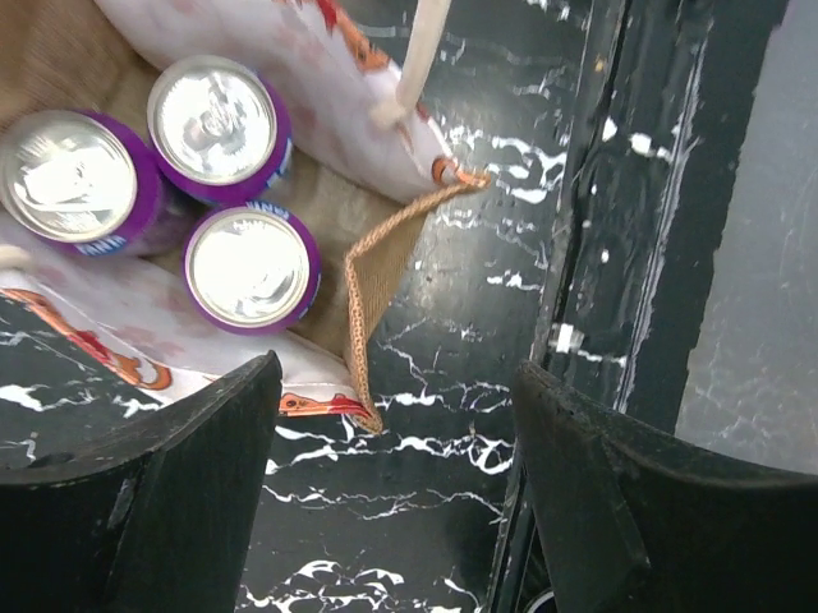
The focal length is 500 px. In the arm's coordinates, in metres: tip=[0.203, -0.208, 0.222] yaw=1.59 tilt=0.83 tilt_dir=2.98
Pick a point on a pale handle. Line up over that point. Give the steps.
Pale handle: pixel (413, 64)
Going straight down, the gripper lands at: (370, 348)
Gap right in the image ≈ 0.013 m
Gap up in the image ≈ 0.104 m
Image right, in the arm's axes = (cos(yaw), sin(yaw)) = (cos(1.59), sin(1.59)) = (-0.019, 1.000)
Image up, in the arm's axes = (-sin(yaw), cos(yaw)) = (-1.000, -0.019)
Move = gap right × image right + gap up × image up = 0.013 × (-0.019, 1.000) + 0.104 × (-1.000, -0.019) = (-0.104, 0.011) m
Target = tip + move = (0.203, -0.208) + (-0.104, 0.011) = (0.099, -0.197) m
Distance to move = √((-0.104)² + 0.011²) = 0.105 m
Lined up before moving (within 0.02 m)? 0.105 ≥ 0.02, so no
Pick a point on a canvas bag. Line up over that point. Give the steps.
Canvas bag: pixel (67, 58)
Going straight down, the gripper lands at: (370, 348)
Gap right in the image ≈ -0.131 m
Gap up in the image ≈ 0.128 m
Image right, in the arm's axes = (cos(yaw), sin(yaw)) = (cos(1.59), sin(1.59)) = (-0.019, 1.000)
Image up, in the arm's axes = (-sin(yaw), cos(yaw)) = (-1.000, -0.019)
Move = gap right × image right + gap up × image up = -0.131 × (-0.019, 1.000) + 0.128 × (-1.000, -0.019) = (-0.126, -0.133) m
Target = tip + move = (0.203, -0.208) + (-0.126, -0.133) = (0.077, -0.341) m
Distance to move = √((-0.126)² + (-0.133)²) = 0.183 m
Lined up before moving (within 0.02 m)? 0.183 ≥ 0.02, so no
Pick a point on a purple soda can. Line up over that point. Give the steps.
Purple soda can: pixel (83, 184)
Going straight down, the gripper lands at: (370, 348)
Gap right in the image ≈ -0.118 m
Gap up in the image ≈ 0.068 m
Image right, in the arm's axes = (cos(yaw), sin(yaw)) = (cos(1.59), sin(1.59)) = (-0.019, 1.000)
Image up, in the arm's axes = (-sin(yaw), cos(yaw)) = (-1.000, -0.019)
Move = gap right × image right + gap up × image up = -0.118 × (-0.019, 1.000) + 0.068 × (-1.000, -0.019) = (-0.066, -0.119) m
Target = tip + move = (0.203, -0.208) + (-0.066, -0.119) = (0.137, -0.327) m
Distance to move = √((-0.066)² + (-0.119)²) = 0.136 m
Lined up before moving (within 0.02 m)? 0.136 ≥ 0.02, so no
